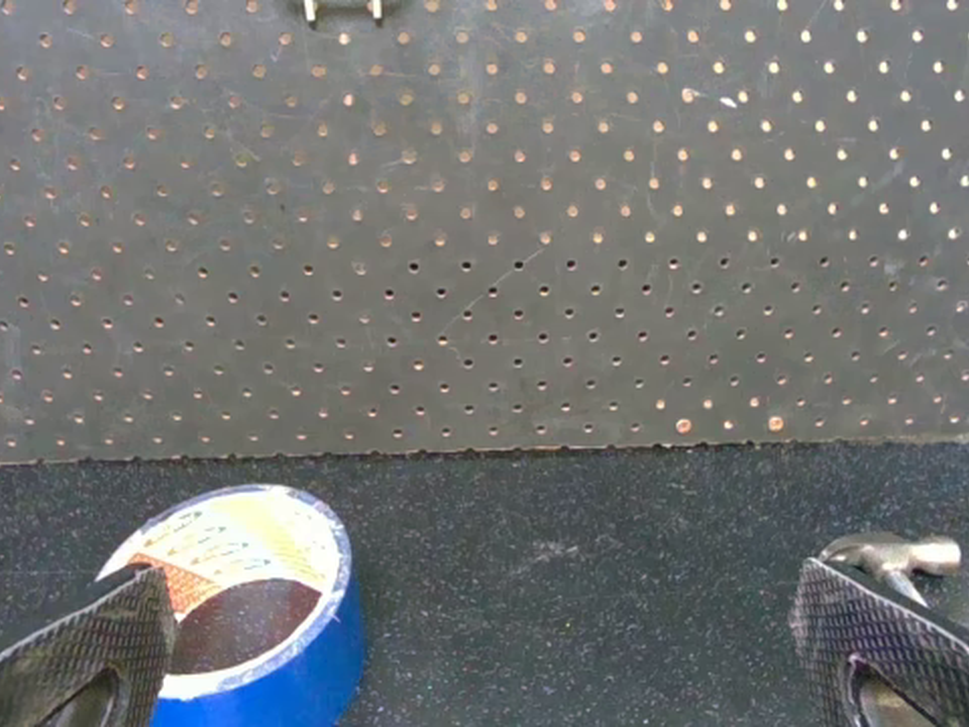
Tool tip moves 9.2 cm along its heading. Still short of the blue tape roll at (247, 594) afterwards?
Yes.

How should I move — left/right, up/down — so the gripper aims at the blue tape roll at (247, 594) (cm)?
10.5 cm to the left, 14.6 cm down.

